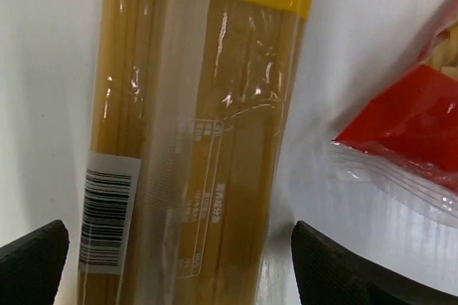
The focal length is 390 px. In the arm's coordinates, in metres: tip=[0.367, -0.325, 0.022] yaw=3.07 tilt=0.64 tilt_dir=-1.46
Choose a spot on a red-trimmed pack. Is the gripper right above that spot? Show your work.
Red-trimmed pack: pixel (429, 140)
Going straight down, the gripper lands at: (176, 228)
Offset right in the image ≈ 0.079 m
Offset up in the image ≈ 0.038 m
Image right, in the arm's axes = (cos(yaw), sin(yaw)) = (cos(3.07), sin(3.07)) = (-0.997, 0.072)
Image up, in the arm's axes = (-sin(yaw), cos(yaw)) = (-0.072, -0.997)
Move = offset right * image right + offset up * image up = 0.079 * (-0.997, 0.072) + 0.038 * (-0.072, -0.997) = (-0.081, -0.032) m
Target = tip + move = (0.367, -0.325) + (-0.081, -0.032) = (0.286, -0.357) m
Distance to move = sqrt((-0.081)^2 + (-0.032)^2) = 0.087 m
Lined up (within 0.02 m)? 0.087 >= 0.02, so no
